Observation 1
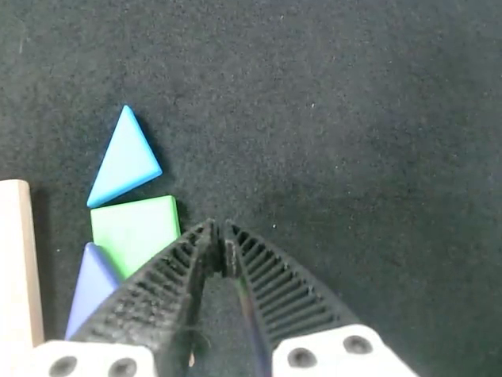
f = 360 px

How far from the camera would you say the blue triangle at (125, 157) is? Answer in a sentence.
It's roughly 16.0 centimeters from the lens.
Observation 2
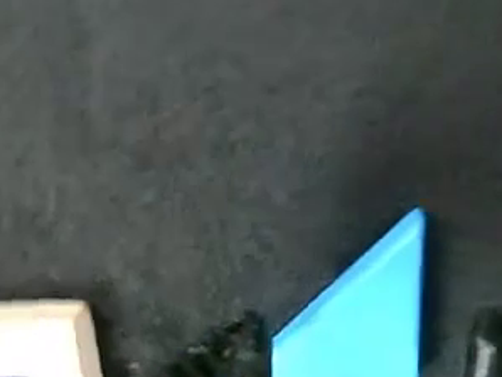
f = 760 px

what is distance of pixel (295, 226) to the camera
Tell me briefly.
Close to 13.8 centimeters.
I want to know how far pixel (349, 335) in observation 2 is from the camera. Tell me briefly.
Approximately 13.4 centimeters.
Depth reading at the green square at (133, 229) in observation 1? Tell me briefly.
15.6 centimeters.
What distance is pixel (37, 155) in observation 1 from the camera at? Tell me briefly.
Looks like 17.0 centimeters.
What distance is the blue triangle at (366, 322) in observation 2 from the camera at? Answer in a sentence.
The depth is 13.3 centimeters.
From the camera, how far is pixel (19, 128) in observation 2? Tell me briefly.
Maybe 14.1 centimeters.
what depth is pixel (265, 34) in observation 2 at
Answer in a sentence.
It's 12.9 centimeters away.
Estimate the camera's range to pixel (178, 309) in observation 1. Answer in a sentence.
I'd estimate 8.9 centimeters.
